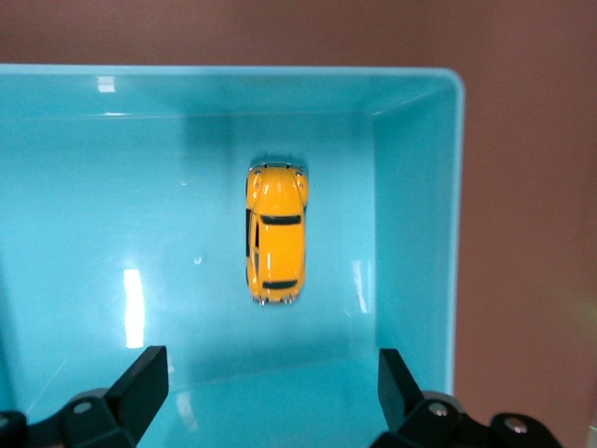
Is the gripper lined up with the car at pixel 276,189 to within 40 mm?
No
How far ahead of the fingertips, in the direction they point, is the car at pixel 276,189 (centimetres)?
10.8 cm
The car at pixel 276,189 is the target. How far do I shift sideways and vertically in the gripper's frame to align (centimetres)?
Left 0.6 cm; up 7.4 cm
